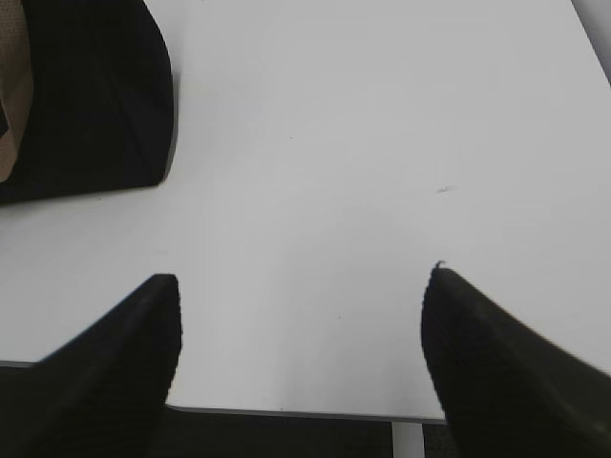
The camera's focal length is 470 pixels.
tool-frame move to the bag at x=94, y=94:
left: 14.3 centimetres, up: 1.0 centimetres and forward: 24.4 centimetres
